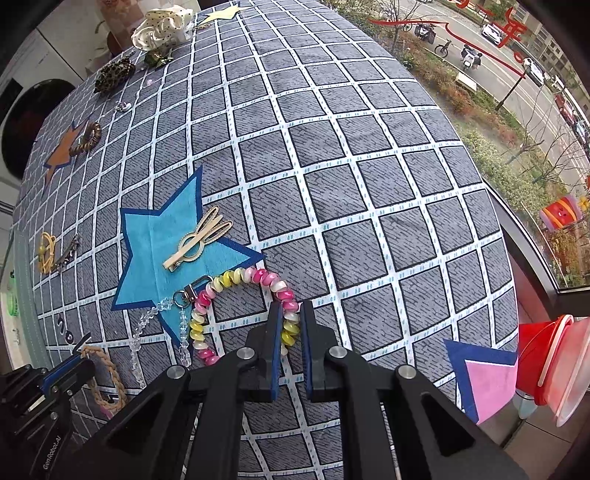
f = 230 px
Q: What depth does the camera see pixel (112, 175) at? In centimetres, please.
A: 17.1 cm from the camera.
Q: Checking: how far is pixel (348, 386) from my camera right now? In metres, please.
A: That's 0.058 m.
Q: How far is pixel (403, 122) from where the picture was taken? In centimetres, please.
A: Estimated at 15.2 cm.
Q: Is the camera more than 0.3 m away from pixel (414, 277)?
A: No
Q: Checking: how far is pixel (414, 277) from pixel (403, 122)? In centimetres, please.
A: 13.0 cm or so.
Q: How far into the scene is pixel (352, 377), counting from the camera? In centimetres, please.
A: It's roughly 6.2 cm from the lens.
